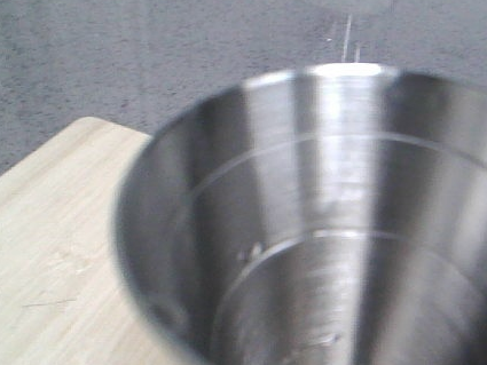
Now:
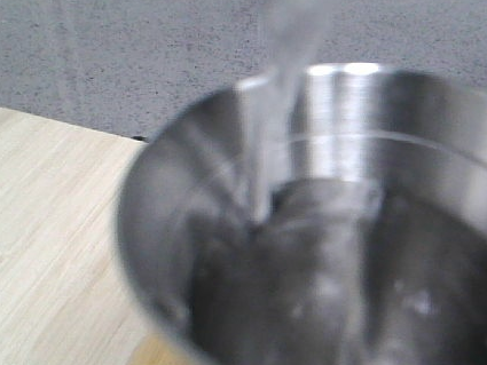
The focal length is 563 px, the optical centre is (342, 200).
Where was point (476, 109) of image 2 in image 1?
moved
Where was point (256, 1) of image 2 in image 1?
[330, 27]
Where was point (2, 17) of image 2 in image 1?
[95, 31]
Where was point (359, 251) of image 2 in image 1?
moved
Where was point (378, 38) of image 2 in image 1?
[448, 69]
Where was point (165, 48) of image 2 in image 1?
[243, 69]
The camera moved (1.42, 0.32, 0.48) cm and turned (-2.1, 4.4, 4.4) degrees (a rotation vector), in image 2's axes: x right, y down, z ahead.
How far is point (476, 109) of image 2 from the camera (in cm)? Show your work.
In image 1: it moved, so can't triangulate
Estimated depth ~ 12.7 cm
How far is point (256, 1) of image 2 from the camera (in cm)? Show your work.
In image 1: (330, 27)
Lens distortion: small
With the camera's turn undone = (330, 27) rotated by (2.1, -4.4, -4.4) degrees = (272, 6)
Shift in x = 272 - 256 = 16 px
Pixels from centre = 272 - 342 = -70 px
Depth = (focal length * move right - pixels from centre * move ahead) / shift = (563 * 1.42 - (-70) * 0.48) / 16 = (799.46 - (-33.6)) / 16 = 833.06 / 16 = 52.1 cm
